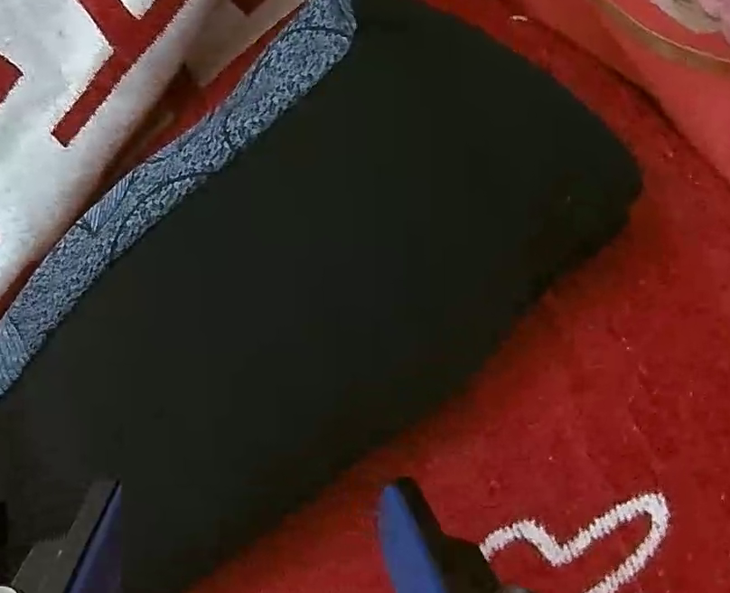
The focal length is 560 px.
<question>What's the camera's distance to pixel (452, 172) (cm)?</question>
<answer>The camera is separated from pixel (452, 172) by 16.6 cm.</answer>
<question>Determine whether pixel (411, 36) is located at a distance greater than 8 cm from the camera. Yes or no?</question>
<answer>Yes.</answer>
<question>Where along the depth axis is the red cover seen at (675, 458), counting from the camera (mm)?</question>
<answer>The camera sees the red cover seen at (675, 458) at a depth of 134 mm.</answer>
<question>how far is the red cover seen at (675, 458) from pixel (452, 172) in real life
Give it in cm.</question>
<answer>The actual distance between pixel (452, 172) and the red cover seen at (675, 458) is close to 10.6 cm.</answer>
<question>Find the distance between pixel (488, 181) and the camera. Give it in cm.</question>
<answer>The camera sees pixel (488, 181) at a depth of 16.0 cm.</answer>
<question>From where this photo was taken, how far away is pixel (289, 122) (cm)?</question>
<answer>The distance from the camera to pixel (289, 122) is 19.9 cm.</answer>
